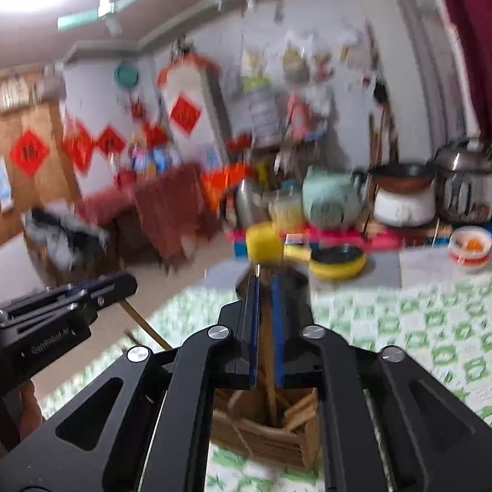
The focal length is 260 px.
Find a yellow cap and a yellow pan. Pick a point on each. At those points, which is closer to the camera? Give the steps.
Yellow cap: at (264, 240), depth ≈ 23.4 cm
Yellow pan: at (342, 261), depth ≈ 62.5 cm
Depths: 23.4 < 62.5
Answer: yellow cap
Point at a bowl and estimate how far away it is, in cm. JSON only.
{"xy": [472, 261], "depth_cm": 43.9}
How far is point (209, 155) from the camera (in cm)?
244.9
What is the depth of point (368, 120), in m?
2.084
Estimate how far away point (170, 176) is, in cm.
186.0
